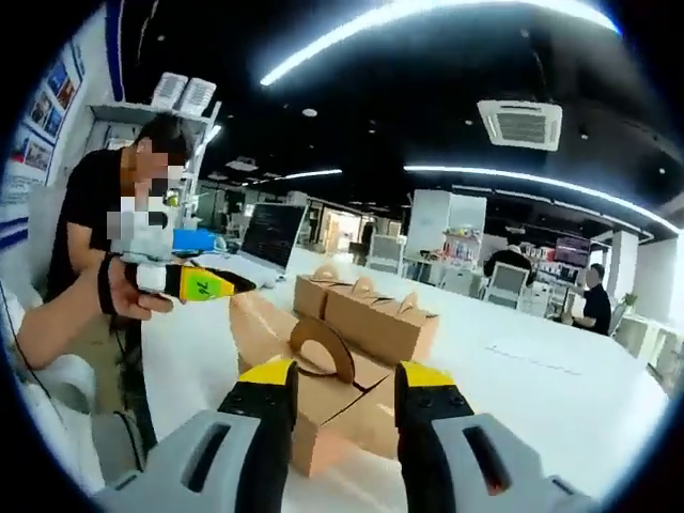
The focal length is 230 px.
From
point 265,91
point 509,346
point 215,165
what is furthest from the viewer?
point 215,165

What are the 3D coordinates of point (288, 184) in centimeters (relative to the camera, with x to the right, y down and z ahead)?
(-146.9, -187.0, 537.5)

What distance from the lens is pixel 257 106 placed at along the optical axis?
268.7 centimetres

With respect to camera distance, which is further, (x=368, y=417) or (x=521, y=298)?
(x=521, y=298)

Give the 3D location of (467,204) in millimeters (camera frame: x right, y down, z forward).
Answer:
(2292, -1008, 3729)

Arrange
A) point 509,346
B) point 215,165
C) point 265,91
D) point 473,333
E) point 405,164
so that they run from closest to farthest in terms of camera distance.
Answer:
point 509,346, point 473,333, point 265,91, point 405,164, point 215,165

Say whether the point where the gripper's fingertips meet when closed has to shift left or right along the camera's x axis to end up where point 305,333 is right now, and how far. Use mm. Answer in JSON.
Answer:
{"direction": "left", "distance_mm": 45}

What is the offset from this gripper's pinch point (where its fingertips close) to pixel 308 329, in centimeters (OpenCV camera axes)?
(-4.2, 0.3, 4.7)

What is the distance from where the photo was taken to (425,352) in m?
0.352

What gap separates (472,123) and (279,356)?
3.149 m

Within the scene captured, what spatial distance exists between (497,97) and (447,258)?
2.613m

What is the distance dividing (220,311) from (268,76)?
2.622 metres

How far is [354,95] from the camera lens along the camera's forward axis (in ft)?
7.559

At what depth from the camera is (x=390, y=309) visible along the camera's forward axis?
1.183 feet

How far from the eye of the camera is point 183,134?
20.82 inches

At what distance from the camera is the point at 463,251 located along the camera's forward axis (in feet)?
11.647

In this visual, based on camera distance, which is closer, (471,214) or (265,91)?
(265,91)

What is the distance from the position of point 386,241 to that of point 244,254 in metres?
2.264

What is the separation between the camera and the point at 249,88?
2.193 meters

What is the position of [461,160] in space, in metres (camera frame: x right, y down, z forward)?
(2.012, -1.700, 3.307)

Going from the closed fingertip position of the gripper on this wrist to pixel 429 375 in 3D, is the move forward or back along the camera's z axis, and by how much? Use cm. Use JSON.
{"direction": "back", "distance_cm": 4.4}

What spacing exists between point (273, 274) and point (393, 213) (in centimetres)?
506.3

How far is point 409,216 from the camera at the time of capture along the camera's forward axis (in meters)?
5.353

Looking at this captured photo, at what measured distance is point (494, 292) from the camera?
2161 mm

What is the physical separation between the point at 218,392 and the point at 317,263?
104.2 centimetres

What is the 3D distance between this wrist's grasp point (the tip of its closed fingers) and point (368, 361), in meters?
0.082

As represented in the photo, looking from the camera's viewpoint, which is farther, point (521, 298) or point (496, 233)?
point (496, 233)
